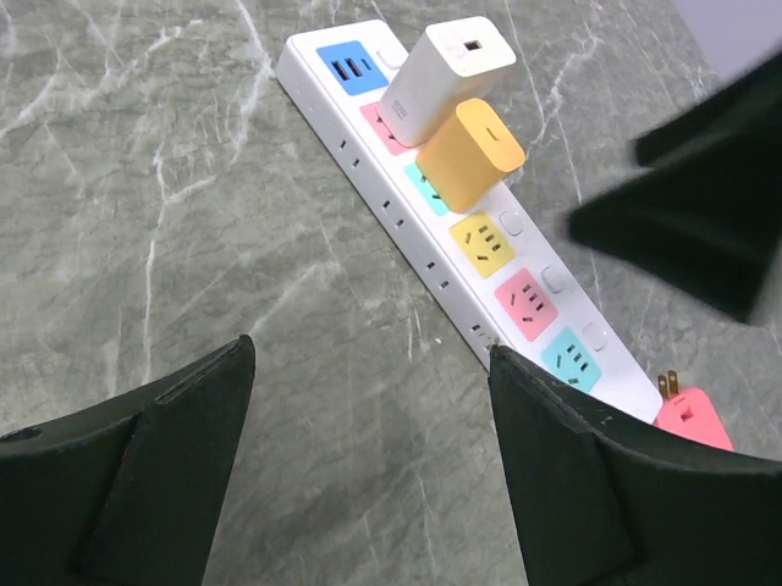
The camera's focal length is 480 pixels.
1. After an up-down flip of the picture, where would the white adapter located at 460,57 sit relative to the pink plug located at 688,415: left or right?
a) left
b) right
a
2. Suppose the robot picks up the white adapter located at 460,57, then the pink plug. Which way does its hand move between the picks, right or left?
a) left
b) right
b
3. If objects were handed over in order from the top of the image to the bottom, which of the yellow plug adapter located at 473,149 or the white adapter located at 460,57 would be handed over first?
a) the white adapter
b) the yellow plug adapter
a
